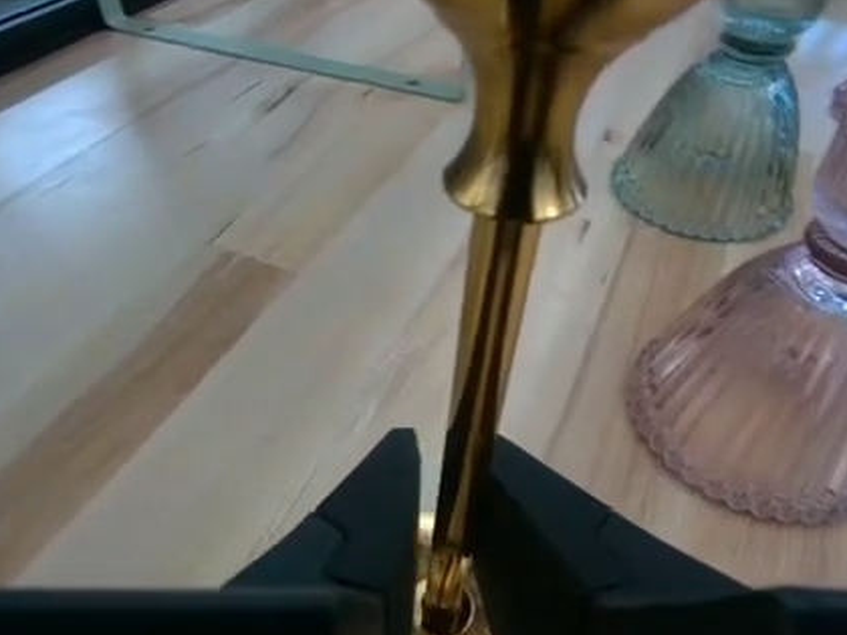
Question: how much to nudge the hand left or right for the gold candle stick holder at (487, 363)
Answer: 0.2 cm right.

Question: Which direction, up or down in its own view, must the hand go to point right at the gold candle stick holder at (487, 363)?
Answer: Up.

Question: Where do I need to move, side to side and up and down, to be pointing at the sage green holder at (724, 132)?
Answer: 11.4 cm right and 4.9 cm up.

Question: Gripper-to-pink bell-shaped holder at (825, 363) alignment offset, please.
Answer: 9.2 cm right and 0.1 cm up.

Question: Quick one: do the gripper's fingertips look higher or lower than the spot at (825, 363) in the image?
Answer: Lower.

